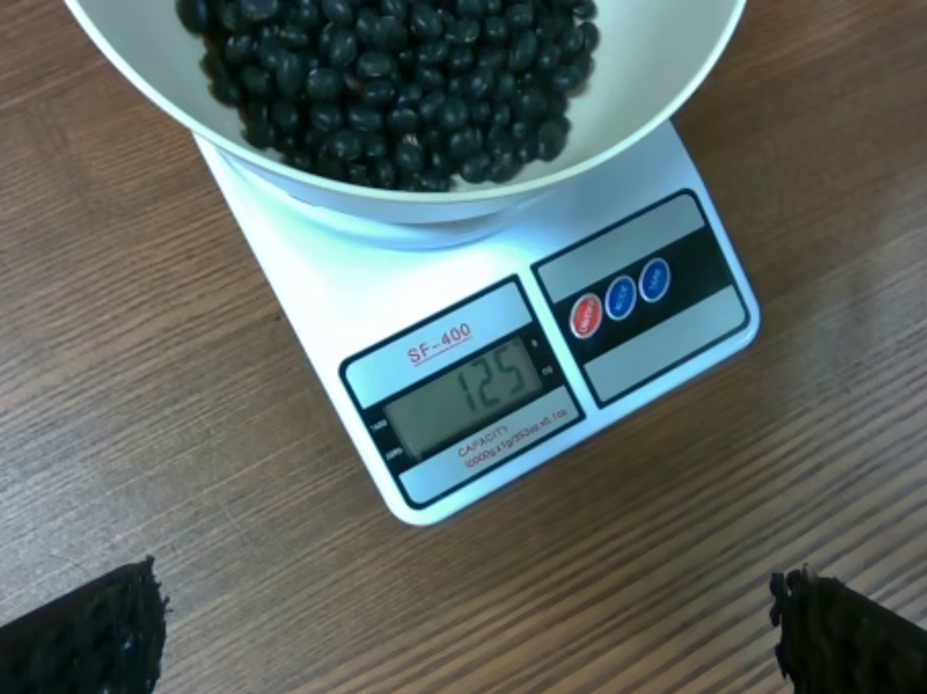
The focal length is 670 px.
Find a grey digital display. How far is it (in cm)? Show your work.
Location: (488, 387)
Edges: (398, 435), (531, 362)
Size in the image = √((531 − 398)² + (435 − 362)²) = 152 px
Actual size ≈ 5.1 cm
Depth = focal length × actual size ÷ size in the image = 670 × 5.1 ÷ 152 = 22.5 cm
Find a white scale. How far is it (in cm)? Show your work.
Location: (492, 344)
Edges: (301, 339), (680, 141)
Size in the image = √((680 − 301)² + (339 − 141)²) = 428 px
Actual size ≈ 15.0 cm
Depth = focal length × actual size ÷ size in the image = 670 × 15.0 ÷ 428 = 23.5 cm
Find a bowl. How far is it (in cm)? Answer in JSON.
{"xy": [664, 33], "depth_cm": 18.5}
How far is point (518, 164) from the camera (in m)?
0.201
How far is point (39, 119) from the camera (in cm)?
22.9
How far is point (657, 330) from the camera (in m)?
0.237
